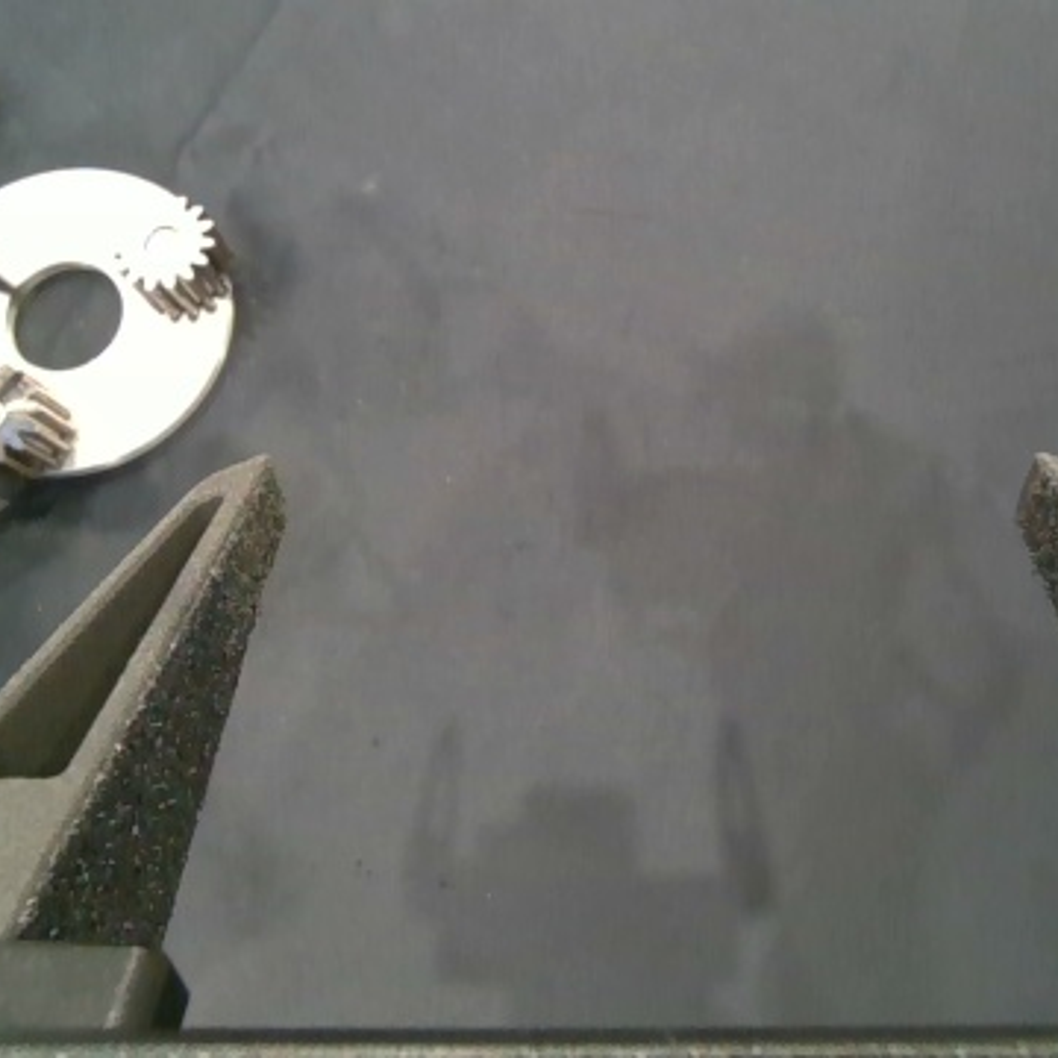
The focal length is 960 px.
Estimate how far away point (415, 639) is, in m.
0.38
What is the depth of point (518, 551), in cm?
38.3
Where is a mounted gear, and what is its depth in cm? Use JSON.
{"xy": [174, 265], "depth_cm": 39.2}
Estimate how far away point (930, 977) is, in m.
0.34
